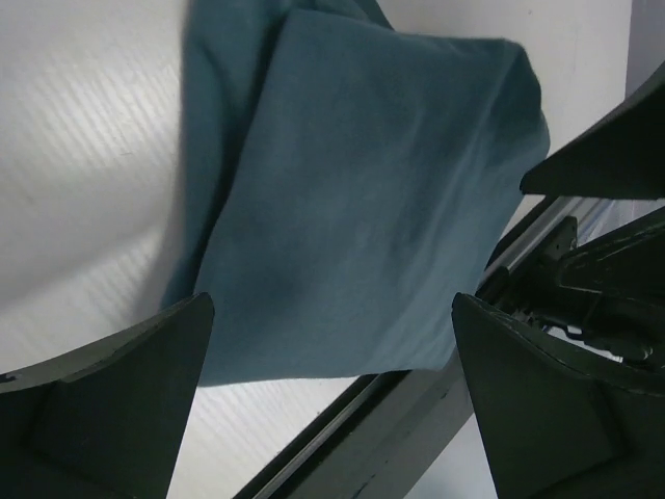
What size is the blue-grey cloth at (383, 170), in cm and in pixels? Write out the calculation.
Real size ≈ 20.5 cm
Opposite edges: (328, 376), (420, 36)
Size in pixels = √((420 - 328)² + (376 - 36)²) = 352 px
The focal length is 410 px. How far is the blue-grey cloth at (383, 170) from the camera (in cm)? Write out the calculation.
Depth = focal length × real size / size in pixels = 410 × 20.5 / 352 = 23.9 cm
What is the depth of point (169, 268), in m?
0.195
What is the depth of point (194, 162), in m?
0.186
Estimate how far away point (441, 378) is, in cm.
36.9
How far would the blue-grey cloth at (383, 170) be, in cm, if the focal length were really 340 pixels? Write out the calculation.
Depth = focal length × real size / size in pixels = 340 × 20.5 / 352 = 19.8 cm
